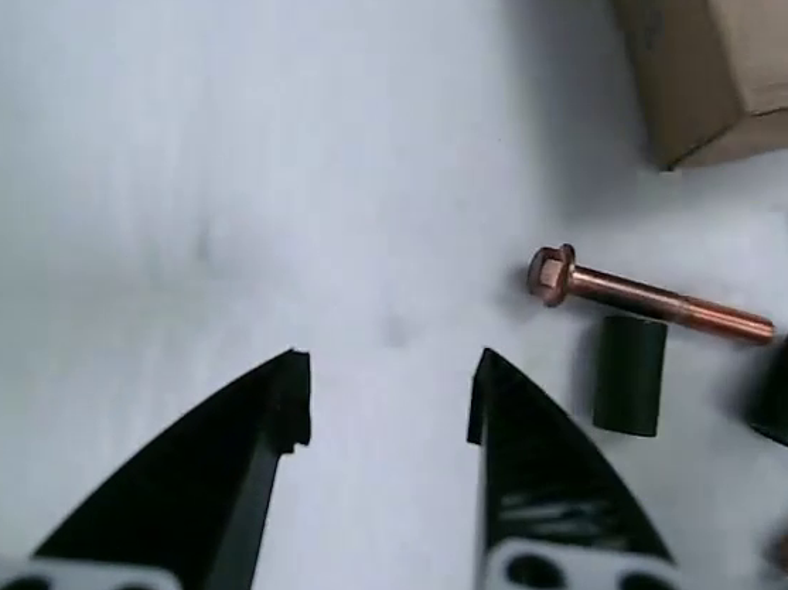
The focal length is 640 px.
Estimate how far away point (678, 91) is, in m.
0.19
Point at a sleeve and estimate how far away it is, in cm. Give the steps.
Location: (633, 372)
Edge pixels: (623, 433), (634, 317)
Span in pixels = √((634 − 623)² + (433 − 317)²) = 117 px
Physical span ≈ 3.4 cm
Distance = focal length × physical span ÷ span in pixels = 640 × 3.4 ÷ 117 = 18.6 cm
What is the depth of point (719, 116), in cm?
17.1
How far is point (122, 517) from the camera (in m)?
0.09
